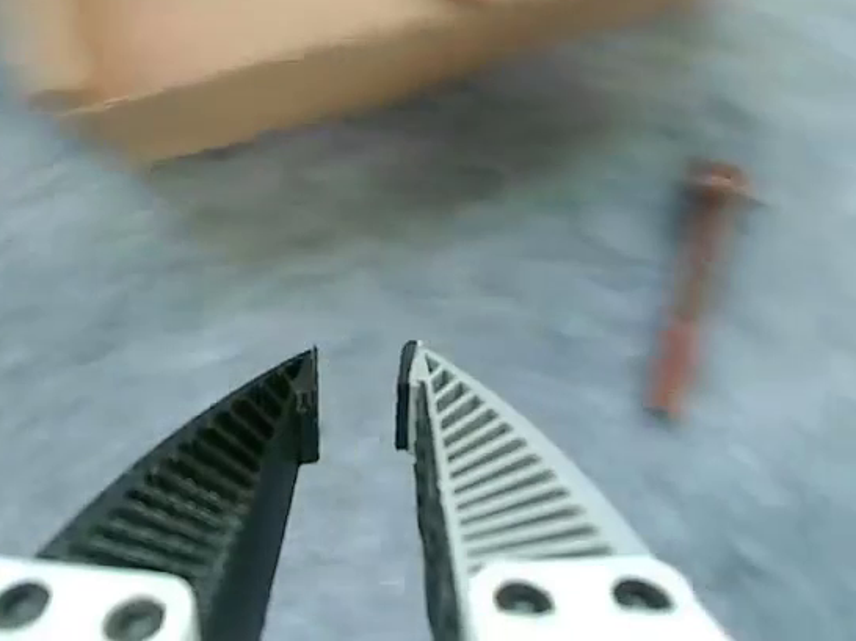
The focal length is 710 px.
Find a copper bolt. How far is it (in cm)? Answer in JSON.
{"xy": [718, 185], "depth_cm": 19.2}
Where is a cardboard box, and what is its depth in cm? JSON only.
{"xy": [177, 21], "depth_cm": 20.5}
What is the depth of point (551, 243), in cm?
20.5
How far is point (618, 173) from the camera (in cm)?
20.6
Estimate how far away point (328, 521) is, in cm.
20.0
